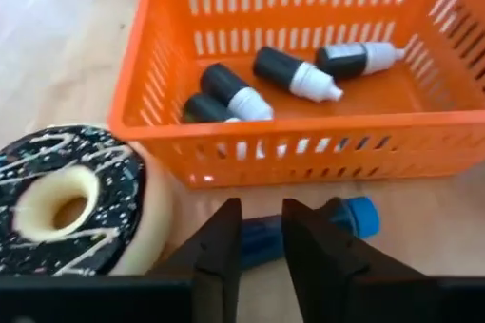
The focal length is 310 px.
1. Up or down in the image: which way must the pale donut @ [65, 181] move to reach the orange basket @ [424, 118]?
Up
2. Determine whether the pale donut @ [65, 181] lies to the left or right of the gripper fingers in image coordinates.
Left
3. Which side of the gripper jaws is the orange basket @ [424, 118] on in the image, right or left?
Right
